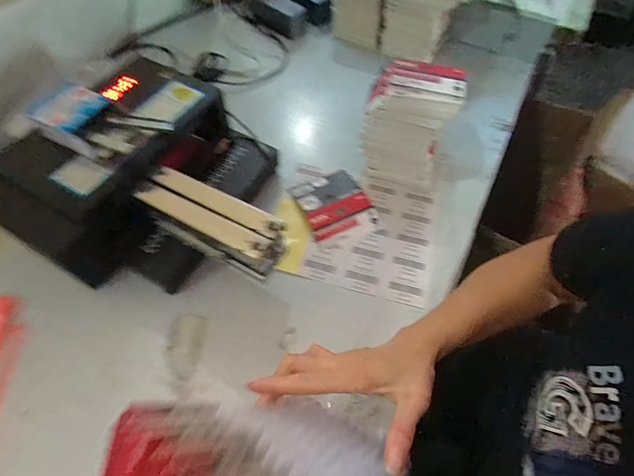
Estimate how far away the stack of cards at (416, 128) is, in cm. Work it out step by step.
Endpoints: (429, 63), (390, 180)
Real span ≈ 19.1 cm
Apparent span = √((429 − 390)² + (180 − 63)²) = 123 px
Focal length ≈ 350 px
Distance = focal length × real span ÷ apparent span = 350 × 19.1 ÷ 123 = 54.3 cm
